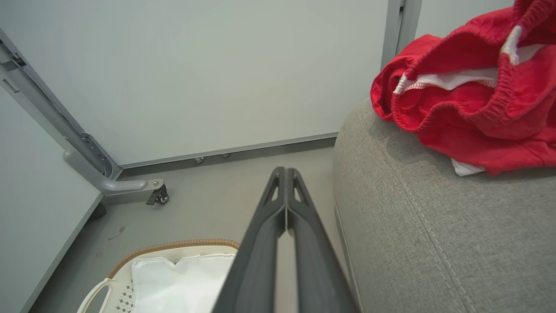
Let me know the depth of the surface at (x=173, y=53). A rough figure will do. Approx. 22 inches.
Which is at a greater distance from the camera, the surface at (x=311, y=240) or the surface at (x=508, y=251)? The surface at (x=508, y=251).
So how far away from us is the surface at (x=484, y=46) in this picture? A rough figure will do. Approx. 7 inches.
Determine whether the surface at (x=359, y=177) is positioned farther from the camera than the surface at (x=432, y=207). Yes.
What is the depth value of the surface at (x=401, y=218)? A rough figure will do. Approx. 9 inches.
